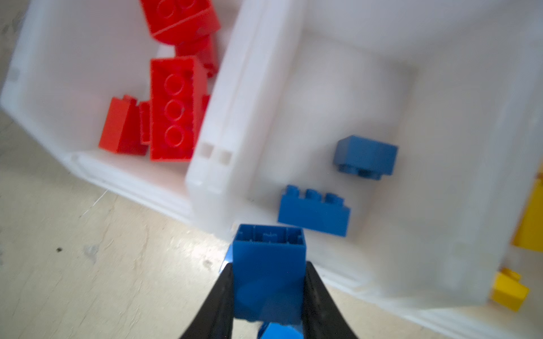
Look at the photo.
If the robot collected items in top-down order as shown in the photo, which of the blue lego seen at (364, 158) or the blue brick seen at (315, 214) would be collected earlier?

The blue lego

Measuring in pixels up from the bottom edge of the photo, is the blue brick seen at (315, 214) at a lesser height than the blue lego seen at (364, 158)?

Yes

